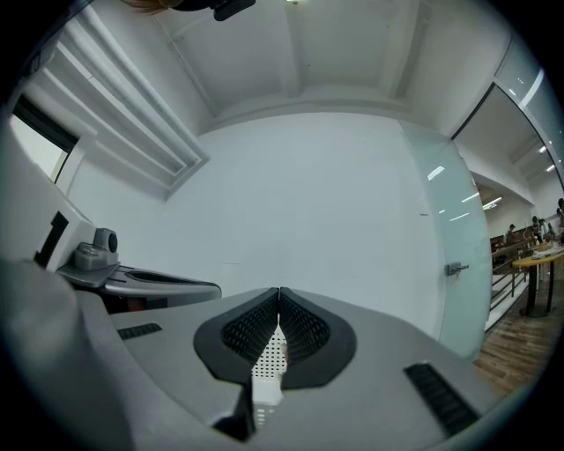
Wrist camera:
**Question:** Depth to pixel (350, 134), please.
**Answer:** 38.6 in

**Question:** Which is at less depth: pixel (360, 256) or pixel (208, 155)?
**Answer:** Pixel (360, 256)

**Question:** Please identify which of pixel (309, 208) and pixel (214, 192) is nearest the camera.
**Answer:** Pixel (309, 208)

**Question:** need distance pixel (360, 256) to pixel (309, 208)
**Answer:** 17.4 in

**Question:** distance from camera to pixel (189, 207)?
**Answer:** 42.2 in

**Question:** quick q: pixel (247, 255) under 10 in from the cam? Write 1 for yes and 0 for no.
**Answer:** 0

